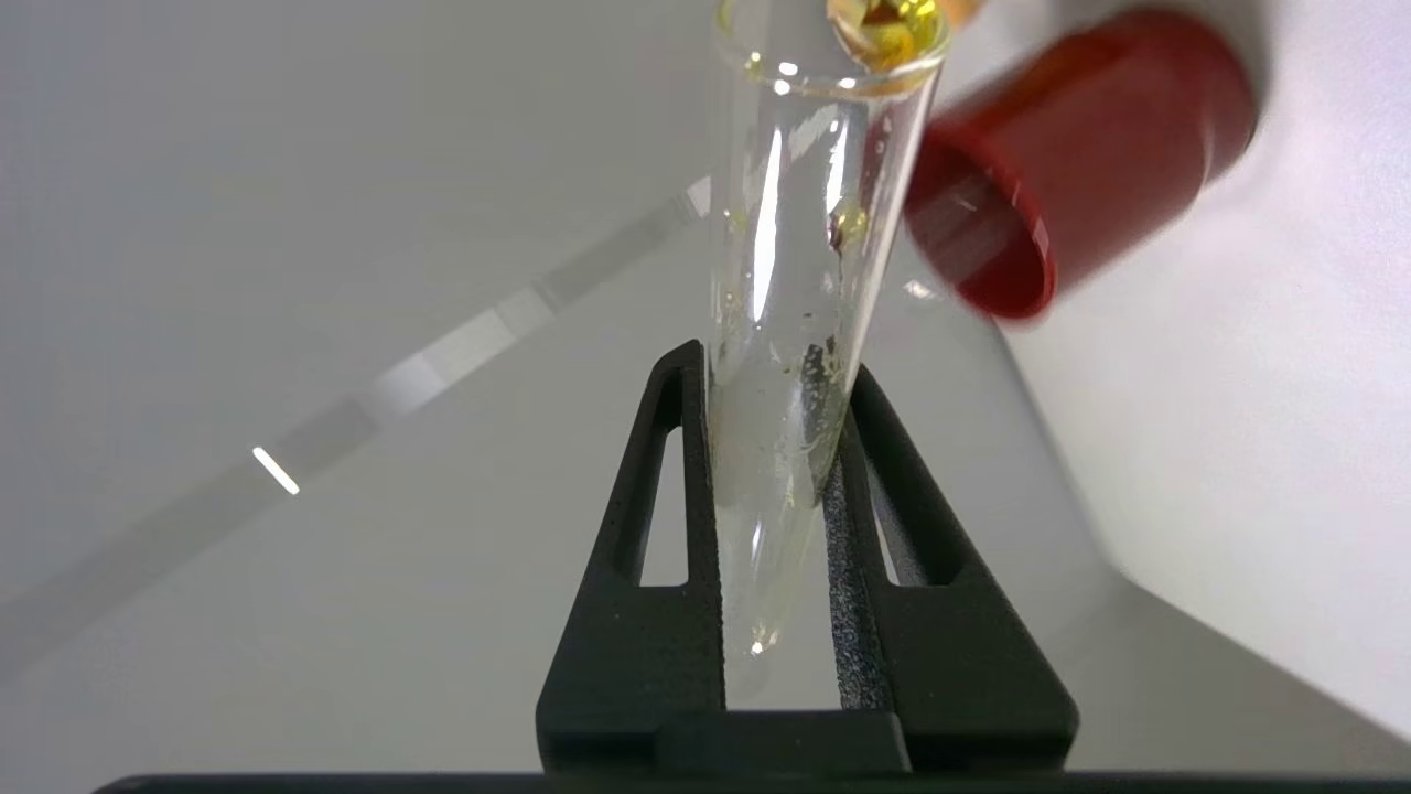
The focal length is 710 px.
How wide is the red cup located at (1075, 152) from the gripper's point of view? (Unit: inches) 2.7
